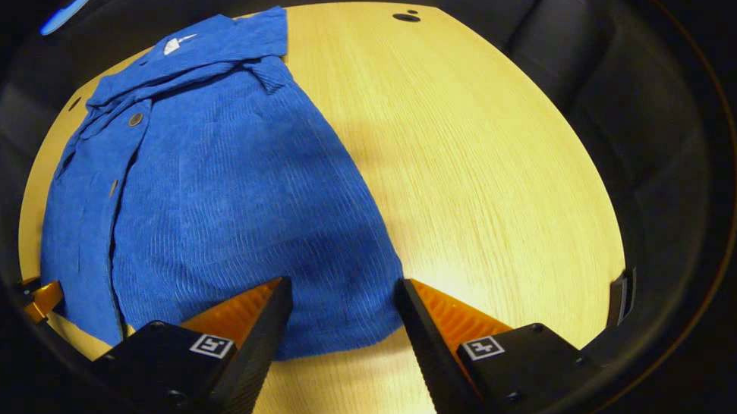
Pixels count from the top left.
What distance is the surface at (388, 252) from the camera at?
~6.0 inches
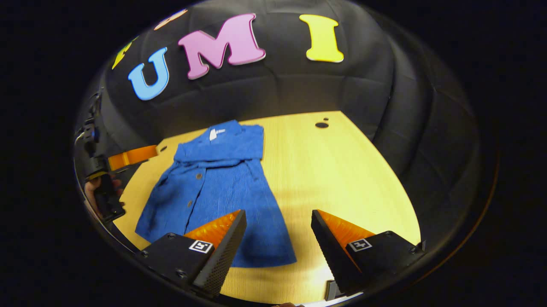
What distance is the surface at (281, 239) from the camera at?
~8.2 inches
